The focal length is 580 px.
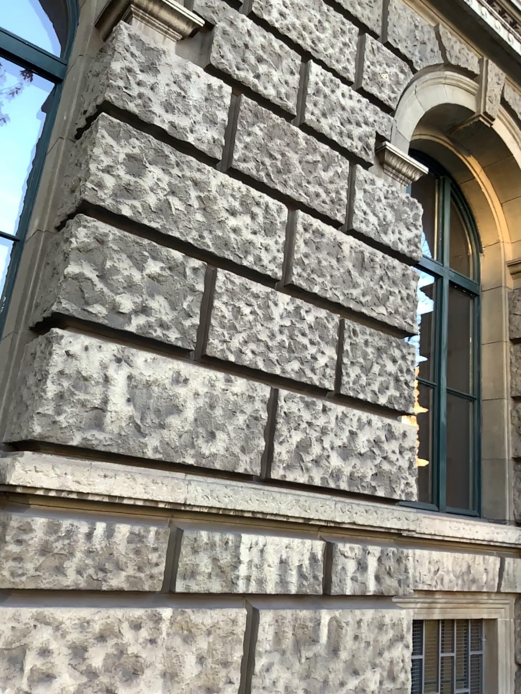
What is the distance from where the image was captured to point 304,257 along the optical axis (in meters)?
3.17

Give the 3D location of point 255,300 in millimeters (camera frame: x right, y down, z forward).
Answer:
(-22, -196, 2922)

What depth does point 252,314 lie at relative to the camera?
2.90m

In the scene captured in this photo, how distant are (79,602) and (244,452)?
94 cm

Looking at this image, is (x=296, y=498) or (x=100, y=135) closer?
(x=100, y=135)

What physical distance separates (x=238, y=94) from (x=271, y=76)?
1.00 feet

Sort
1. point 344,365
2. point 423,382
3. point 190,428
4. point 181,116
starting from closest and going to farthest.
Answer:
point 190,428 → point 181,116 → point 344,365 → point 423,382

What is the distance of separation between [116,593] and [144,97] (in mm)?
2175

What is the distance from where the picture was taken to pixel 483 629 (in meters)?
4.16

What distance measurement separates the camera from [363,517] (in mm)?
3109

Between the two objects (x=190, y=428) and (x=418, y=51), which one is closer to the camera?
(x=190, y=428)

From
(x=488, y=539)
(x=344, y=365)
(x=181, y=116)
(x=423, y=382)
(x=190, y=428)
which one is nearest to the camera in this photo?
(x=190, y=428)

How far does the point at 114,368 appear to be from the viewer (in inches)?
93.7

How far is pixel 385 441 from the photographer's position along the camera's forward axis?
331 centimetres

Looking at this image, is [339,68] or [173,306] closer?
[173,306]

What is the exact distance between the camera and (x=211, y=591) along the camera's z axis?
98.7 inches

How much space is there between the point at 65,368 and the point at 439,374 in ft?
11.3

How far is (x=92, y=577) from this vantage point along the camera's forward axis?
2.18 m

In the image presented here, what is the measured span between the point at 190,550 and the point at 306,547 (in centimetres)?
66

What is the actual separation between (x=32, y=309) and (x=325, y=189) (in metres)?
1.78

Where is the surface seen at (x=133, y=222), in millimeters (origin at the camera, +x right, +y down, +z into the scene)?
(-563, -523, 2576)

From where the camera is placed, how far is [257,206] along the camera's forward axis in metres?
3.06

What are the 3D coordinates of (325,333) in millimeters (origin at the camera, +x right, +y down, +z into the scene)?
(363, -34, 3178)
